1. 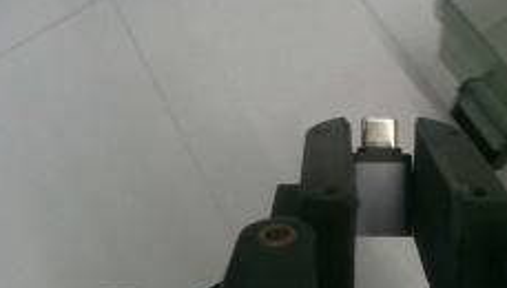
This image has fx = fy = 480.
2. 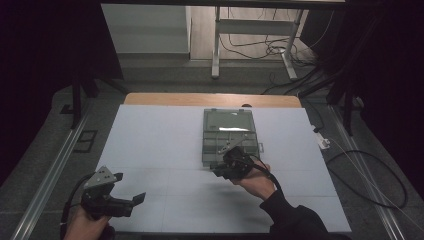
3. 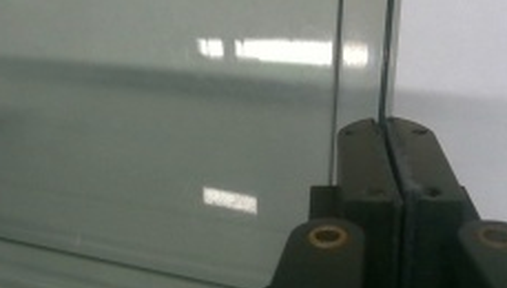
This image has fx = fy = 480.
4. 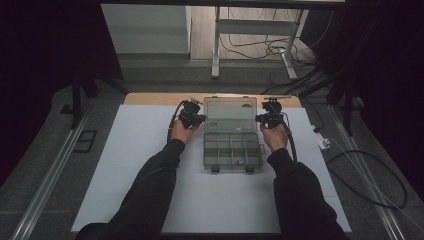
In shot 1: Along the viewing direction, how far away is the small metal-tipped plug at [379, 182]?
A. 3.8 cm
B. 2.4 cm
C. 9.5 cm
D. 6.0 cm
C
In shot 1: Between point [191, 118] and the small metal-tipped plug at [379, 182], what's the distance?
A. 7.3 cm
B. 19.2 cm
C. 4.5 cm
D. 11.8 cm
D
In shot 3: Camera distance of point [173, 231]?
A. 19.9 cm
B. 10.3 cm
A
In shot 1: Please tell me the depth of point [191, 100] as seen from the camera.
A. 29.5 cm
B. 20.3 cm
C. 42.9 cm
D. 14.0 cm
B
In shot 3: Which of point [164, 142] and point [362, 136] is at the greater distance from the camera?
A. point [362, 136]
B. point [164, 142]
B
